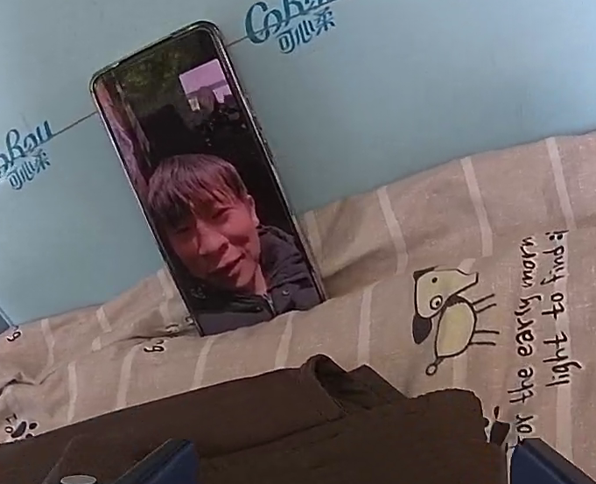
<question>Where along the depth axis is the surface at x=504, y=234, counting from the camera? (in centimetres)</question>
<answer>30.9cm</answer>
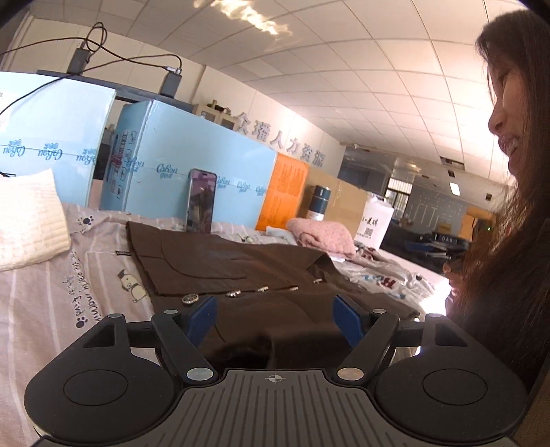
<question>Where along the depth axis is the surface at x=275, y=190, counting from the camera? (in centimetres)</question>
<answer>92.4cm</answer>
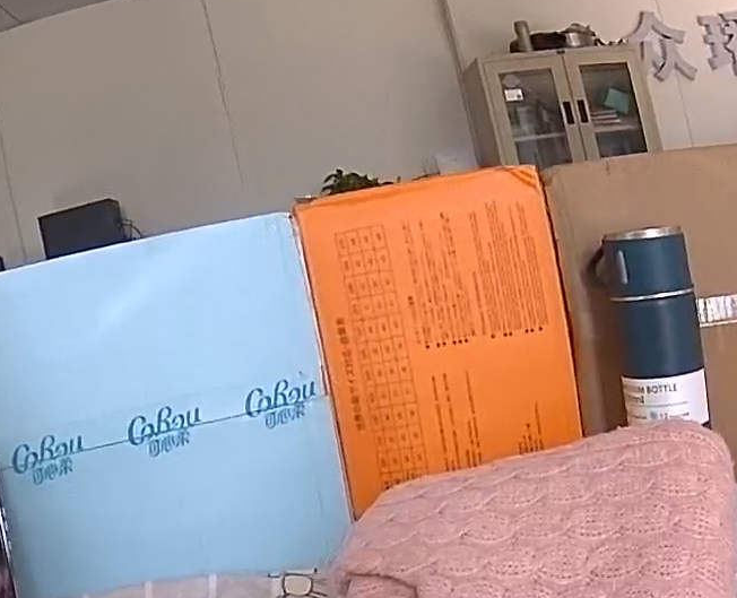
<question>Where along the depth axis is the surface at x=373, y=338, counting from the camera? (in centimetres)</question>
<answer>68.0cm</answer>
